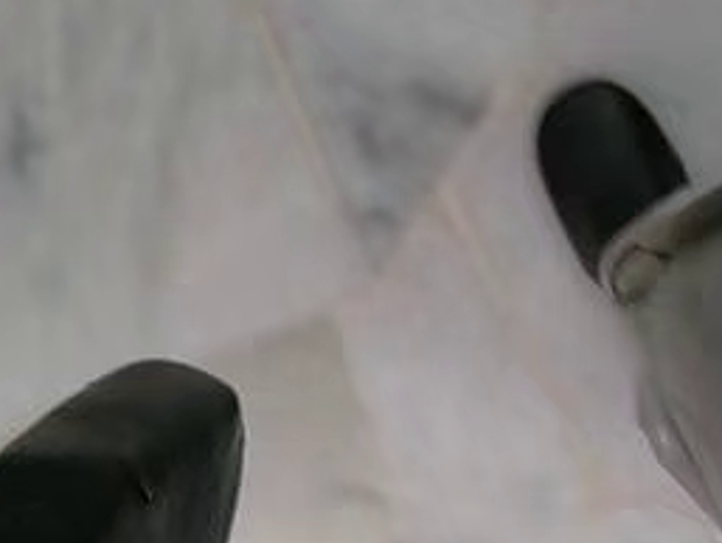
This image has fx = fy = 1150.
(1) Could you estimate how far the surface at x=585, y=54 is from the camera in centimeters?
Solution: 60.4cm
(2) Find the depth of the surface at x=526, y=15. (in centimeters)
Solution: 60.9cm
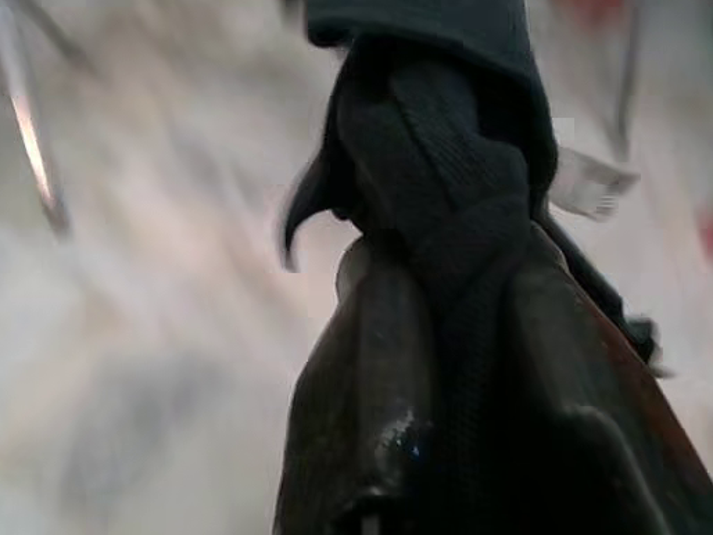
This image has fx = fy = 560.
(3) Could you estimate how far the surface at x=475, y=189 is from the camera in centimeters?
Solution: 7.4cm
(4) Find the depth of the surface at x=470, y=54. (in centimeters)
Solution: 8.7cm
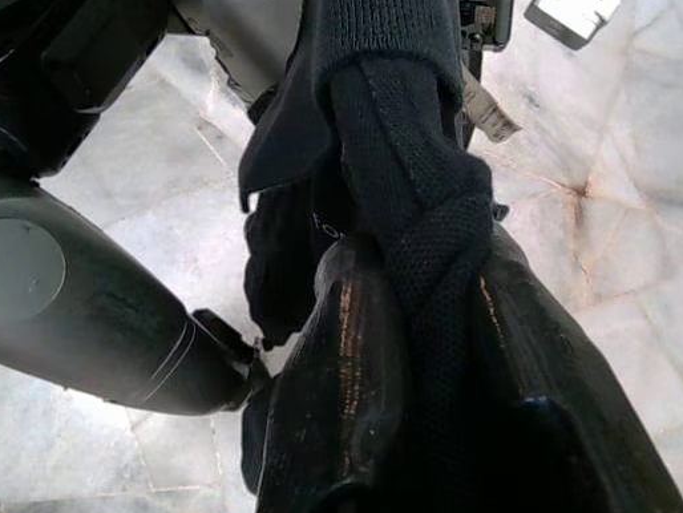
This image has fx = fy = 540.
(5) Could you estimate how far the surface at x=673, y=254 is from the camera in centimeters?
Solution: 100.1cm
(6) Find the depth of the surface at x=485, y=233. (in centimeters)
Solution: 7.2cm
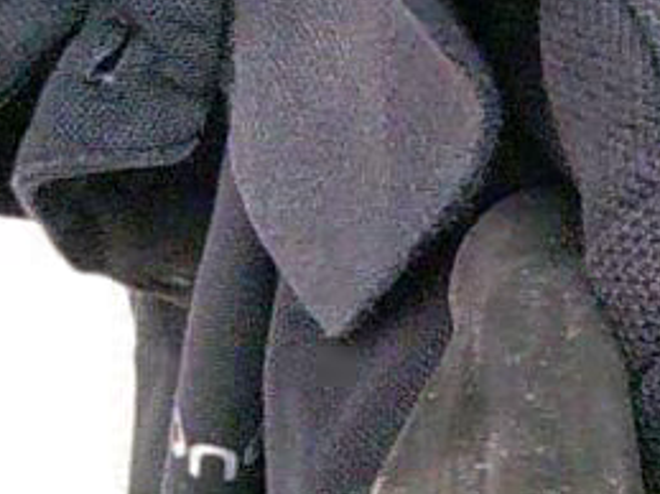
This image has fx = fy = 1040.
(7) Could you estimate how far the surface at x=154, y=82 is from the camera in centimeters?
Solution: 13.7cm
(8) Find the depth of the surface at x=299, y=413. (in centimeters)
Solution: 12.7cm
